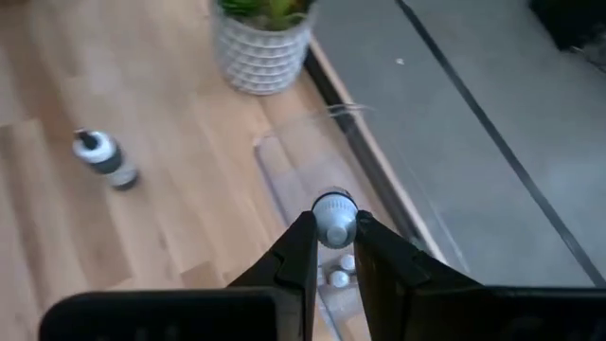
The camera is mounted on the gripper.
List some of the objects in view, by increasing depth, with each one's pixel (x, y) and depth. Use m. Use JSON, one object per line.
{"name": "white and black bottle", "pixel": [98, 150], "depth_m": 0.285}
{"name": "small white cap", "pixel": [338, 278], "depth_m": 0.367}
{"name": "white textured plant pot", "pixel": [256, 62], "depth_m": 0.382}
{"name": "clear plastic container", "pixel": [311, 153], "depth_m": 0.440}

